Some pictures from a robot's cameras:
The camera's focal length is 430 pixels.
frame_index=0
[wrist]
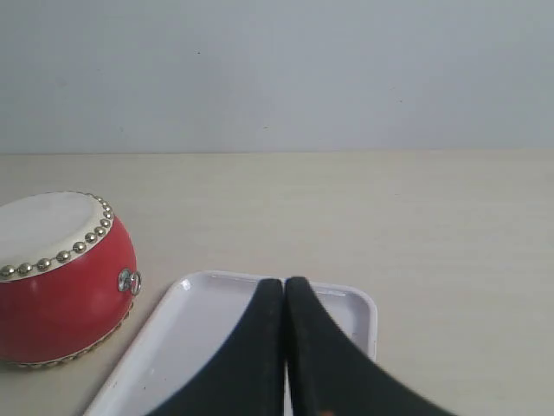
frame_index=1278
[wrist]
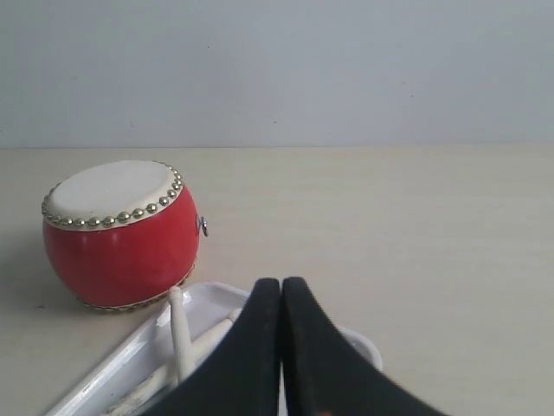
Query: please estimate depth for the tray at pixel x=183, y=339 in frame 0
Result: Around 369 millimeters.
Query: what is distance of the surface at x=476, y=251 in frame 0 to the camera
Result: Around 455 millimeters.
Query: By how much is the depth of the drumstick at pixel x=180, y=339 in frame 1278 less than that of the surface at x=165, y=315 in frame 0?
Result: 58 millimeters.
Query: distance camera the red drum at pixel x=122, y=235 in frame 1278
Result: Around 355 millimeters.
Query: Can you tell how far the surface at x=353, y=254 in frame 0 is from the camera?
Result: Around 460 millimeters.
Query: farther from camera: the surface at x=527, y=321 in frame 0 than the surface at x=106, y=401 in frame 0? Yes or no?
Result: Yes.
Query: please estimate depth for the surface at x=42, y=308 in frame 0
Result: Around 314 millimeters.
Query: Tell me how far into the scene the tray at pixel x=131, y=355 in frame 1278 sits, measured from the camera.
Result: Around 348 millimeters.
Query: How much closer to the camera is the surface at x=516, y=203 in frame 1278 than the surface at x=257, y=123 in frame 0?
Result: 191 millimeters.
